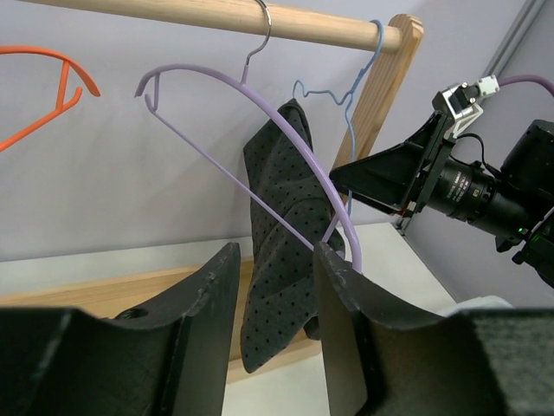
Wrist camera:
(1) How far is the point at <104, 165> from me, looking through this camera?
A: 61.1 cm
B: 116.3 cm
Solution: A
(2) Calculate the distance from the point at <518, 272> to the point at <357, 22>.
A: 74.6 cm
B: 147.6 cm
Solution: A
(3) In three-dimensional space, how far apart are the point at <323, 105> and the point at <351, 42>?
A: 18.0 cm
B: 4.7 cm
C: 9.2 cm
D: 35.1 cm
Solution: D
(4) Estimate, in the real 3D scene, the distance from the point at <104, 165> to the point at <183, 180>.
A: 25.9 cm
B: 15.1 cm
Solution: B
(5) Which is further into the scene, the point at <351, 42> or the point at <323, 105>?
A: the point at <351, 42>
B: the point at <323, 105>
Solution: B
(6) At what distance from the camera does the point at <518, 272> appear?
A: 352.4 cm
B: 167.1 cm
C: 79.3 cm
Solution: C
(7) Please report the distance between the lens and the point at <183, 180>.
A: 25.0 cm
B: 14.9 cm
C: 69.8 cm
D: 41.8 cm
Solution: C
